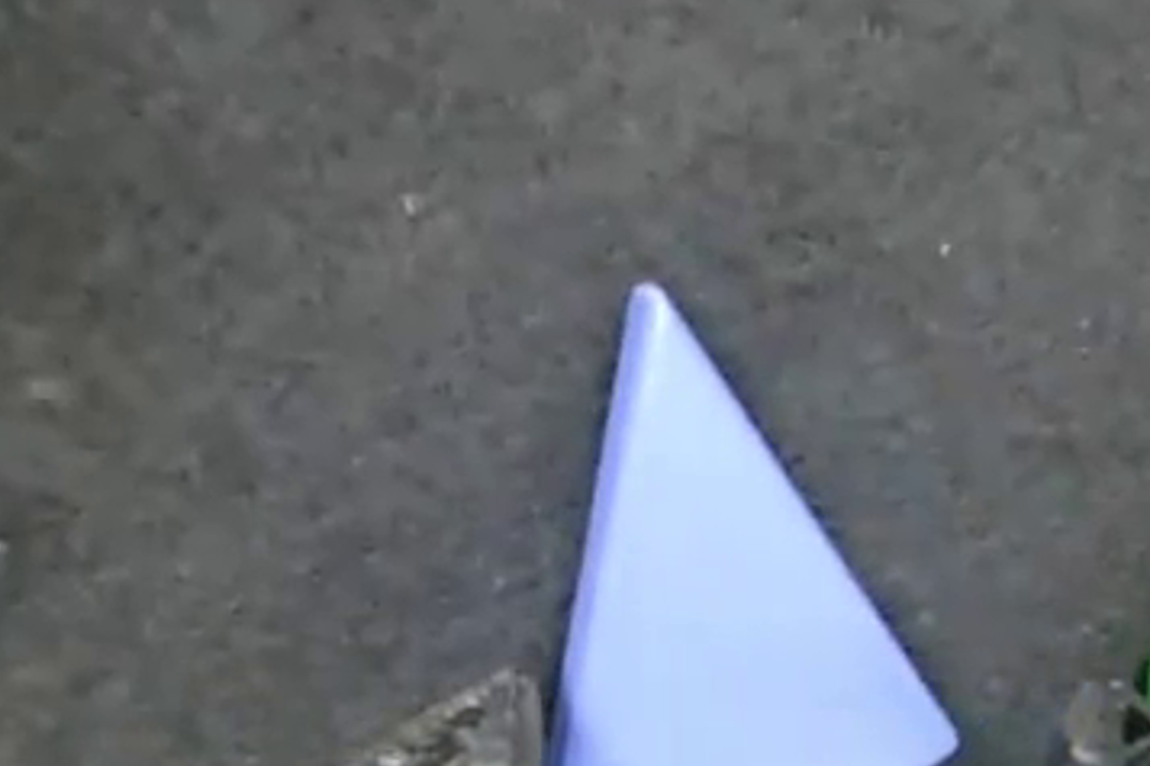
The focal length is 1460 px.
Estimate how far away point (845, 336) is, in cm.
12.9
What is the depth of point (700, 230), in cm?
12.5
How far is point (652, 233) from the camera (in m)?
0.125
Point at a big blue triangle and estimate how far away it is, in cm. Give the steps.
Location: (742, 712)
Endpoints: (561, 669), (955, 735)
Span in pixels = √((955 − 561)² + (735 − 669)²) = 399 px
Actual span ≈ 3.8 cm
Distance from the camera = focal length × actual span / span in pixels = 1460 × 3.8 / 399 = 13.9 cm
